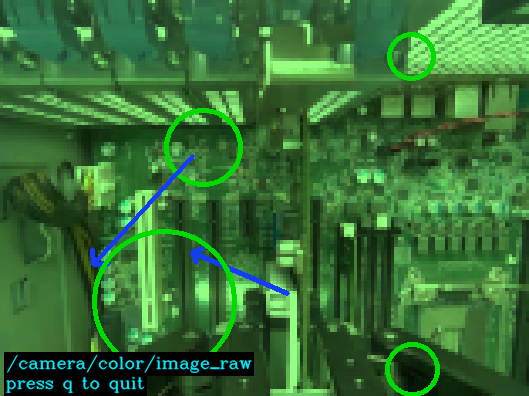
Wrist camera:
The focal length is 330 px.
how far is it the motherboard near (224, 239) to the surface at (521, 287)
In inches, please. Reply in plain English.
That's roughly 7.6in.
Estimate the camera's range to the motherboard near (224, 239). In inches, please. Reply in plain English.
The camera is 8.1in from the motherboard near (224, 239).
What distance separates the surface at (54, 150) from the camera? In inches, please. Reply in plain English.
Approximately 6.7in.
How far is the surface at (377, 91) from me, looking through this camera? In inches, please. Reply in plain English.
Close to 4.3in.
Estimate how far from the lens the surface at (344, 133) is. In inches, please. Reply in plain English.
The camera is 7.9in from the surface at (344, 133).
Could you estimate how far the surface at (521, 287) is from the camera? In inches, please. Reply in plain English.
8.2in.
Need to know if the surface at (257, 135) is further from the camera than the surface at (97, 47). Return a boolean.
true
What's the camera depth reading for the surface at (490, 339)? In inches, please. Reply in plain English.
Approximately 8.6in.
